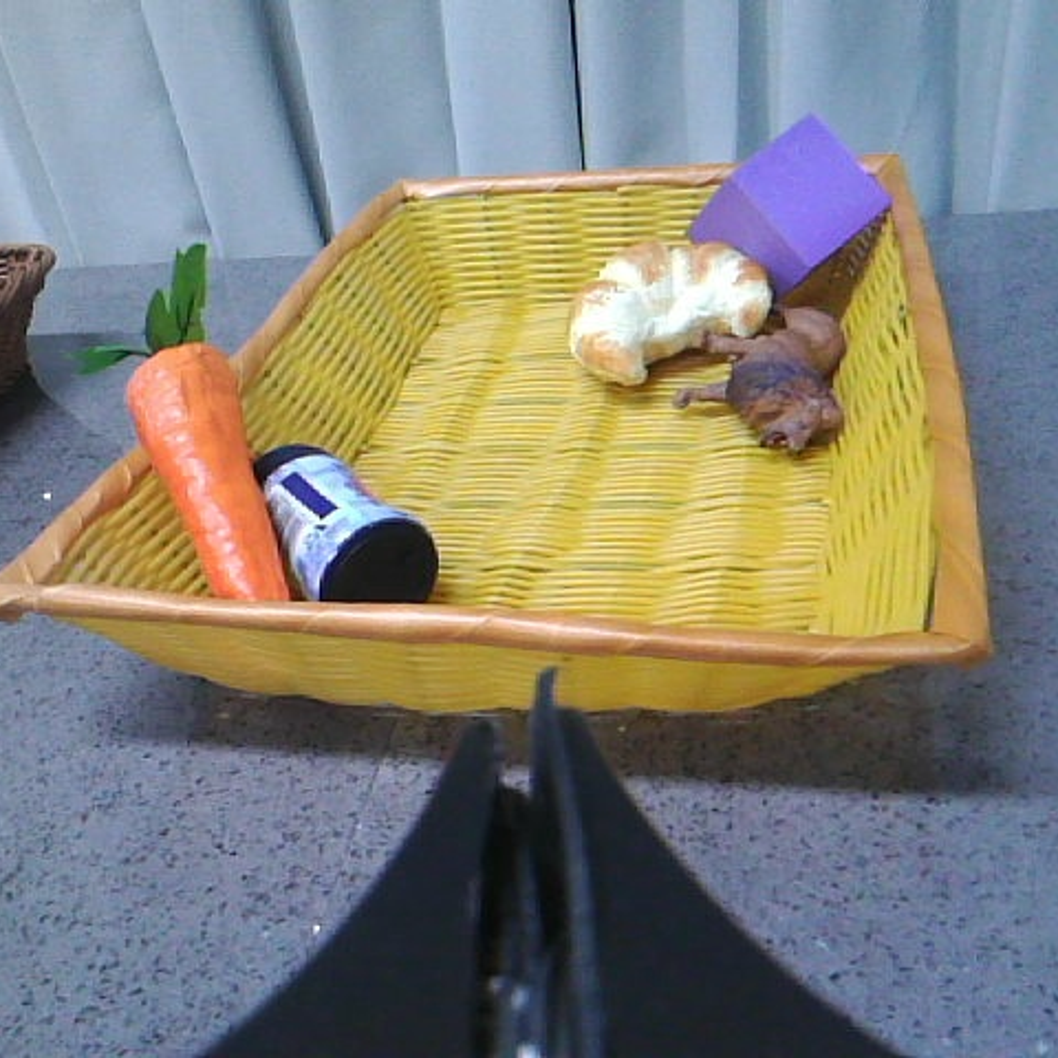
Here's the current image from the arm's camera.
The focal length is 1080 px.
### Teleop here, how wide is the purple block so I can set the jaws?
67 mm

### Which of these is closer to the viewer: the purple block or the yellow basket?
the yellow basket

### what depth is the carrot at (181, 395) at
392 mm

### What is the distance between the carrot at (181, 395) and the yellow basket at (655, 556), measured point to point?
185 mm

